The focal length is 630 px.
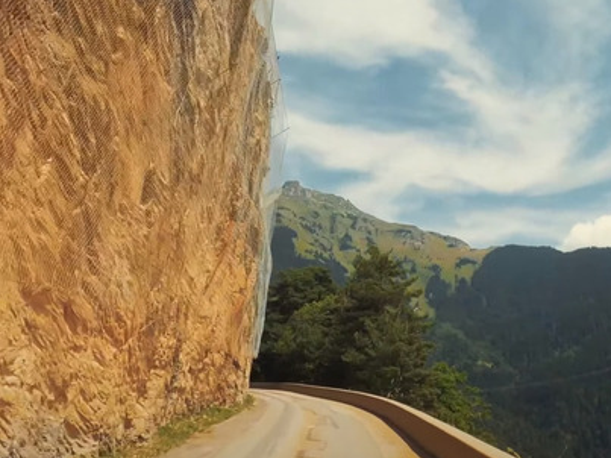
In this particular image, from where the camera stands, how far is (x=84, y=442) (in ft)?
33.6

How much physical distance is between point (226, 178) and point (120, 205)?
28.5 feet

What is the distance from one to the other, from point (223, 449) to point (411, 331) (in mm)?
36300

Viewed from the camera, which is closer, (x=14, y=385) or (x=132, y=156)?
(x=14, y=385)

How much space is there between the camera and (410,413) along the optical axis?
19.4m

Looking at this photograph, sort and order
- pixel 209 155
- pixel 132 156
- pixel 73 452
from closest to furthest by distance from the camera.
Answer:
pixel 73 452 → pixel 132 156 → pixel 209 155

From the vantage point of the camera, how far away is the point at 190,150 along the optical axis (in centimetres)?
1560

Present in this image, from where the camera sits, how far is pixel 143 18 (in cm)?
1228

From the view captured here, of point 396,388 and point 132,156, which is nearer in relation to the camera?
point 132,156

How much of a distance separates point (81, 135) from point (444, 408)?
148 ft

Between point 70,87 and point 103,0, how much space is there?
6.12 feet

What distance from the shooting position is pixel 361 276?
5248 cm

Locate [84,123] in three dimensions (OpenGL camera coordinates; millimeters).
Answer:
(-3503, 1672, -10302)

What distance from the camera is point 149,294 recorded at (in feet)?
43.8

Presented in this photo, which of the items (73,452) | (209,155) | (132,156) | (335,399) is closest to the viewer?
(73,452)

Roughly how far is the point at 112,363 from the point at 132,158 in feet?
12.4

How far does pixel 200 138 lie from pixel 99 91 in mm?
5691

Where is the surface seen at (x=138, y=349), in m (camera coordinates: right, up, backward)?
(-3.32, -2.42, -12.86)

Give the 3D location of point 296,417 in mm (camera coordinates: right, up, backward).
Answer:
(-304, -6832, -22743)

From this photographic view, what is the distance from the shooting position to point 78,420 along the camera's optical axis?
10061 mm

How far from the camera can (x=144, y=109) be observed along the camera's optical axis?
41.0ft

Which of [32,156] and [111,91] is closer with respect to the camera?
[32,156]

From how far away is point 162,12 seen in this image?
13178 mm
